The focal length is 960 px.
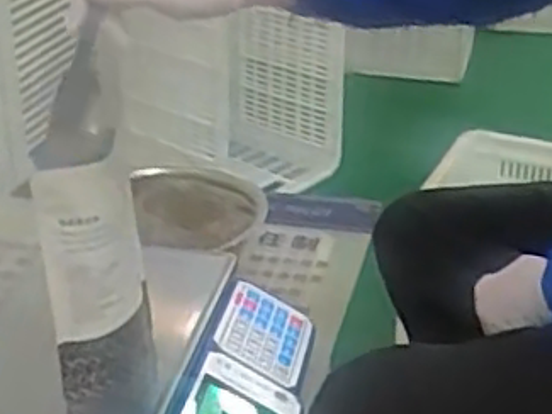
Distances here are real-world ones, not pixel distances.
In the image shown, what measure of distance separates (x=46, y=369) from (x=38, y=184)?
21.46 inches

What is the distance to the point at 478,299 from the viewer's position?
38.26 inches

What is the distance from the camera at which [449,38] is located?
2678 millimetres

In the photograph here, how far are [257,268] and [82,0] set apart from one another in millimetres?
593

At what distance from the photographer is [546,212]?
113.3 centimetres

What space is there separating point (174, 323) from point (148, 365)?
0.536 ft

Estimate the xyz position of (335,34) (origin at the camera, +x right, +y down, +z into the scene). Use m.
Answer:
(0.134, -0.388, 2.154)

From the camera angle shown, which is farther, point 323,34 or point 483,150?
point 323,34

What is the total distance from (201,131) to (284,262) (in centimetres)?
94.5

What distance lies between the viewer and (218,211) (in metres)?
1.241

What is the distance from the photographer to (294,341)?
106.5 centimetres

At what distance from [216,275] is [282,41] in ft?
4.413

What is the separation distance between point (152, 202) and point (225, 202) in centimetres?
9.5

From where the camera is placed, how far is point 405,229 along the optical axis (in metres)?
1.211

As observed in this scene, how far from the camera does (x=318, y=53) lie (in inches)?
88.41

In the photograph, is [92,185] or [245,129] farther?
[245,129]

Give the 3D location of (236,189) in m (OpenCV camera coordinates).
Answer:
(-0.051, -0.024, 1.270)

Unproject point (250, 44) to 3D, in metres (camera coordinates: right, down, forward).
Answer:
(-0.064, -0.409, 2.423)

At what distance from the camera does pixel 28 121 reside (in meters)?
1.655

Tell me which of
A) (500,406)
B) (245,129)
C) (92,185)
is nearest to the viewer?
(92,185)

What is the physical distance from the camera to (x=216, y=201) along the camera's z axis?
4.089ft

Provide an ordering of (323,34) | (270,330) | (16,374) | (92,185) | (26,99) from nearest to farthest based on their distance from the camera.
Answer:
1. (92,185)
2. (270,330)
3. (16,374)
4. (26,99)
5. (323,34)

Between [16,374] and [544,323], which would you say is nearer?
[544,323]
